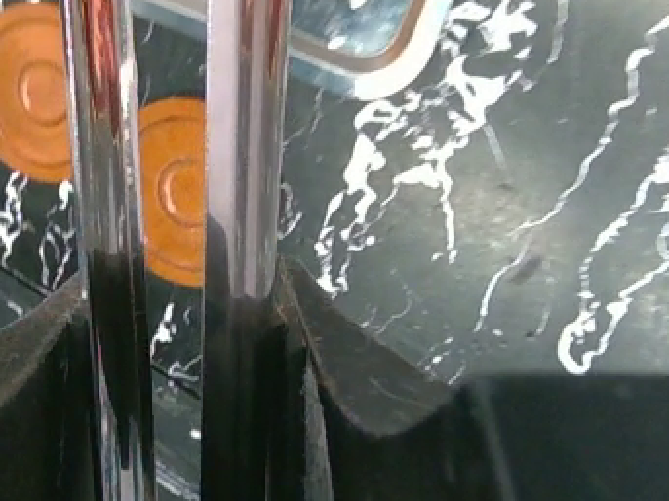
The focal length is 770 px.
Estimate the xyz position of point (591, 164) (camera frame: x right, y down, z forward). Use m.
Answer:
(0.119, -0.041, 0.374)

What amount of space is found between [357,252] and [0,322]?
263 mm

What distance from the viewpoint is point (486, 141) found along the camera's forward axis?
383 millimetres

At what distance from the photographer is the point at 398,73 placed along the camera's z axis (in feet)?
1.231

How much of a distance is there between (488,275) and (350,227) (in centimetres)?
7.5

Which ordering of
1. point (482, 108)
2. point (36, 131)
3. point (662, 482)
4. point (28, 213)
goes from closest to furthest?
1. point (662, 482)
2. point (482, 108)
3. point (36, 131)
4. point (28, 213)

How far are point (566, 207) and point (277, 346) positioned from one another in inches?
12.16

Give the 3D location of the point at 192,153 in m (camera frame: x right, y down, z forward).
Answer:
(-0.080, -0.055, 0.422)

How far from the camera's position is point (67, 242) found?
47.5 cm

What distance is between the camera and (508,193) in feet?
1.276

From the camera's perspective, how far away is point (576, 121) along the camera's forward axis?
1.213 feet

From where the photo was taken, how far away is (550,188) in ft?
1.256

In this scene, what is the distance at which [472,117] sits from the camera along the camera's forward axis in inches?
15.03

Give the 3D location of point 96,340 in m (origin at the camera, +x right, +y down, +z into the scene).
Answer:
(-0.031, 0.012, 0.099)

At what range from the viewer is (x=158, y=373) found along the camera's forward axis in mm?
484

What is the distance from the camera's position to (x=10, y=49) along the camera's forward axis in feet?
1.412

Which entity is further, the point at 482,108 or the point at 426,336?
the point at 426,336

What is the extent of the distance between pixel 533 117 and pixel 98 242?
0.307m

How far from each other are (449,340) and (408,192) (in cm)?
8.2

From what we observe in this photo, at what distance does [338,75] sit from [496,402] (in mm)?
362

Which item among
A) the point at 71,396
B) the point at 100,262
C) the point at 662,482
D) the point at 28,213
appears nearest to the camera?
the point at 662,482

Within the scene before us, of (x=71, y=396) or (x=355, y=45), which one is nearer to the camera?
(x=71, y=396)

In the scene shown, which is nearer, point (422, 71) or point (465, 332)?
point (422, 71)
